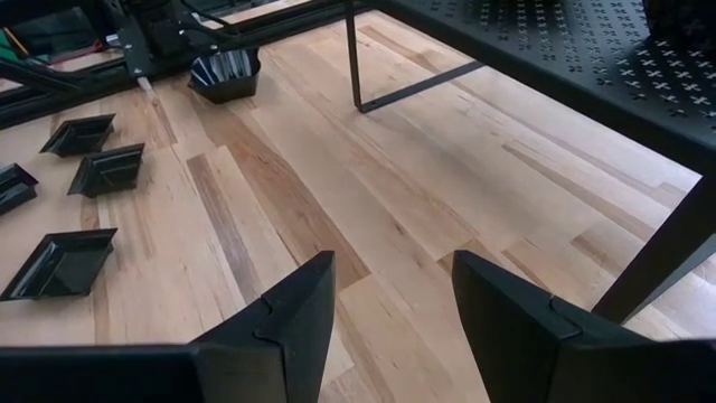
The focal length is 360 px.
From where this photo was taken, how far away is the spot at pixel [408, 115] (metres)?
about 0.402m
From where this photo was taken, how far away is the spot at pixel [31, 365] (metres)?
about 0.035m
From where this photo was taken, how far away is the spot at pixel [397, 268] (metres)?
about 0.267m
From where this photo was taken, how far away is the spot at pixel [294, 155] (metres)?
about 0.370m
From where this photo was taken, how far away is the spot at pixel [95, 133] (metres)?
about 0.418m
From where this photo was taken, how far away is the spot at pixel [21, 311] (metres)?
about 0.268m
